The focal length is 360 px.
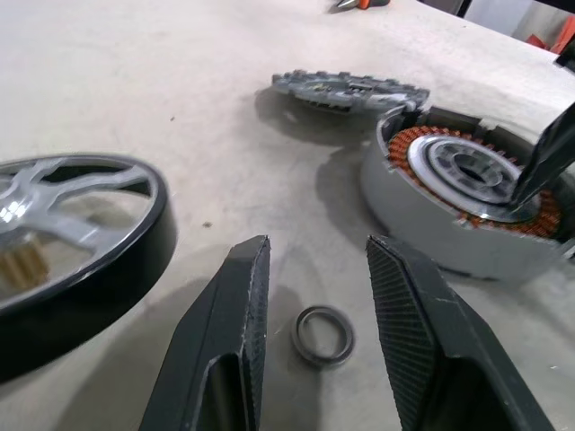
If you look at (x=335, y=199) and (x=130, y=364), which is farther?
(x=335, y=199)

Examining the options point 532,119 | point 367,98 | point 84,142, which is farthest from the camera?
point 532,119

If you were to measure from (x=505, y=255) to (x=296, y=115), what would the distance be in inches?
5.08

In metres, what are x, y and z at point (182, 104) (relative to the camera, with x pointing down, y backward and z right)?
(-0.061, -0.186, -0.056)

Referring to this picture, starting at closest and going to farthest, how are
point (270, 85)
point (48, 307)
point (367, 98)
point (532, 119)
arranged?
1. point (48, 307)
2. point (367, 98)
3. point (270, 85)
4. point (532, 119)

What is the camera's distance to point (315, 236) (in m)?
0.138

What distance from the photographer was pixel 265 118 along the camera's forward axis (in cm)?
19.3

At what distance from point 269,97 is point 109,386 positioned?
0.171 m

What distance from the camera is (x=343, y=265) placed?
130mm

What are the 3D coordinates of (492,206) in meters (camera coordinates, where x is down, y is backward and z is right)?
(-0.005, -0.140, 0.082)

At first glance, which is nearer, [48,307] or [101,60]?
[48,307]

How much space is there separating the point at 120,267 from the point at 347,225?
0.306ft

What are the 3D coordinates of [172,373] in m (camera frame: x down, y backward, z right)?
(0.026, -0.058, -0.019)

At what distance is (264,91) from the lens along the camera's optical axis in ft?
0.699

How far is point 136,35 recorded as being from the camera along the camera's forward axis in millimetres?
232

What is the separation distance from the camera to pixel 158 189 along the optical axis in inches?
3.72

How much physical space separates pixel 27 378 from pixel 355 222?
11.9cm

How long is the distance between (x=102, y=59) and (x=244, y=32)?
0.384 ft

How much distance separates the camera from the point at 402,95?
18.6cm

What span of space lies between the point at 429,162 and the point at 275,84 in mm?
96

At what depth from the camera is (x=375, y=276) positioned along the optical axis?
0.115 m

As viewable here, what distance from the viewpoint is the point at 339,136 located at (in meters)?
0.197

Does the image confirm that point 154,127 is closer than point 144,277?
No
